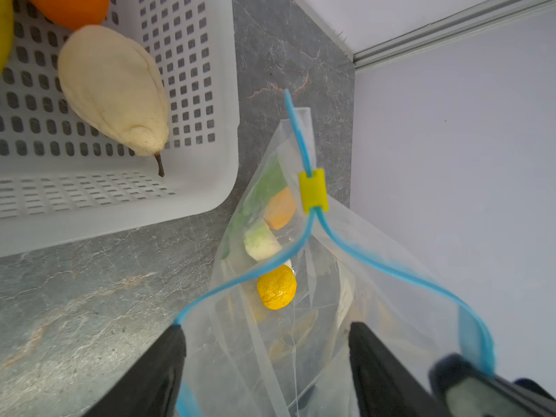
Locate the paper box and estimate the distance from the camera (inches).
no paper box visible
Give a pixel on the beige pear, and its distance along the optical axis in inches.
112,86, 6 inches
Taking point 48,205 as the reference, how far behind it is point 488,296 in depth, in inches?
16
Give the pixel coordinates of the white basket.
213,108
